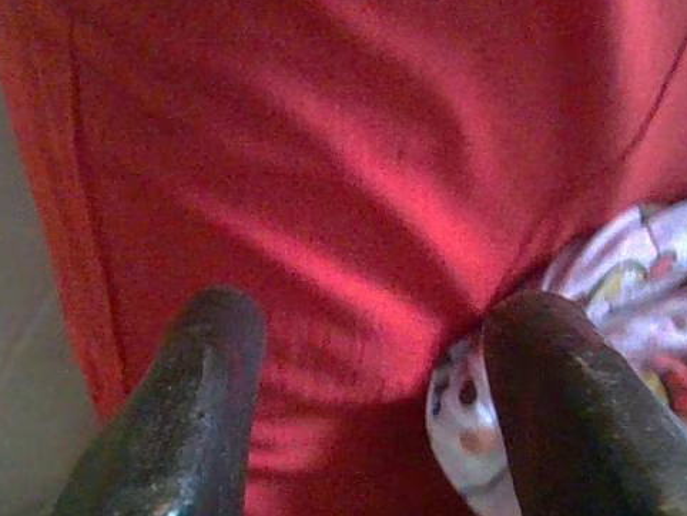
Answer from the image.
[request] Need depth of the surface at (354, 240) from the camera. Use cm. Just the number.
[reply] 25.5
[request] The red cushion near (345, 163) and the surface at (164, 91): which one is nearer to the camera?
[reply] surface at (164, 91)
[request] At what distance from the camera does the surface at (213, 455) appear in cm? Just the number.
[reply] 6.2
